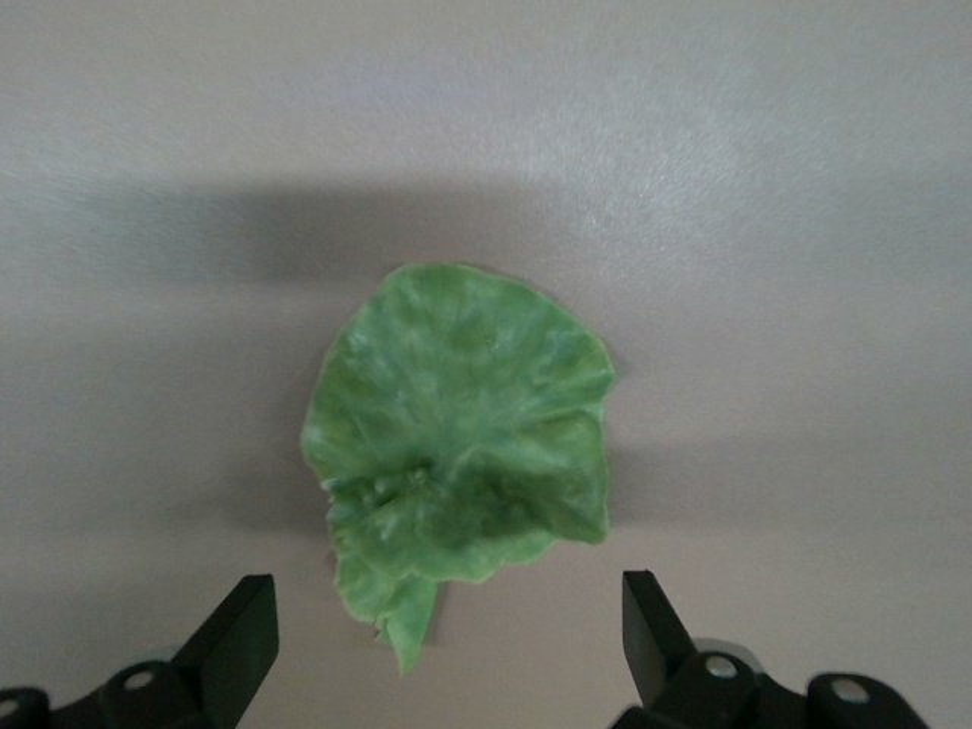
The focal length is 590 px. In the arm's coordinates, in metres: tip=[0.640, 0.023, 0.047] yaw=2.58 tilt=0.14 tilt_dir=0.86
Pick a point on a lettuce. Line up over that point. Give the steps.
Lettuce: pixel (456, 456)
Spot straight below the gripper: (460, 502)
Error right in the image ≈ -0.001 m
Error up in the image ≈ 0.016 m
Image right, in the arm's axes = (cos(yaw), sin(yaw)) = (cos(2.58), sin(2.58)) = (-0.846, 0.533)
Image up, in the arm's axes = (-sin(yaw), cos(yaw)) = (-0.533, -0.846)
Move = error right × image right + error up × image up = -0.001 × (-0.846, 0.533) + 0.016 × (-0.533, -0.846) = (-0.008, -0.014) m
Target = tip + move = (0.640, 0.023) + (-0.008, -0.014) = (0.632, 0.009) m
Distance to move = √((-0.008)² + (-0.014)²) = 0.016 m
Lined up already (within 0.02 m)? 0.016 < 0.02, so yes
